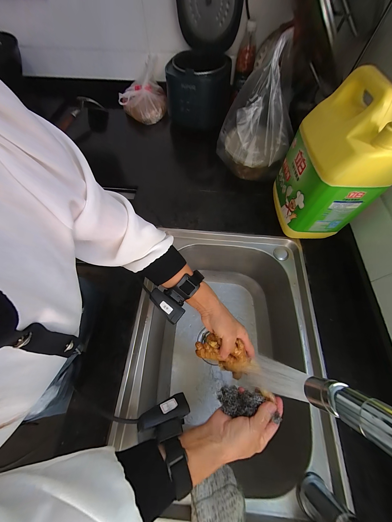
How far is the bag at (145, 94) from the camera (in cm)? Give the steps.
Opposite edges: (149, 55), (149, 125)
Real size ≈ 24.9 cm
Apparent size = 125 - 55 = 70 px
Focal length ≈ 190 px
Distance from the camera = focal length × real size / apparent size = 190 × 24.9 / 70 = 67.6 cm
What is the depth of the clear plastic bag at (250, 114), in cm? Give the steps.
Opposite edges: (293, 29), (231, 172)
Real size ≈ 39.7 cm
Apparent size = √((293 - 231)² + (172 - 29)²) = 156 px
Distance from the camera = focal length × real size / apparent size = 190 × 39.7 / 156 = 48.4 cm
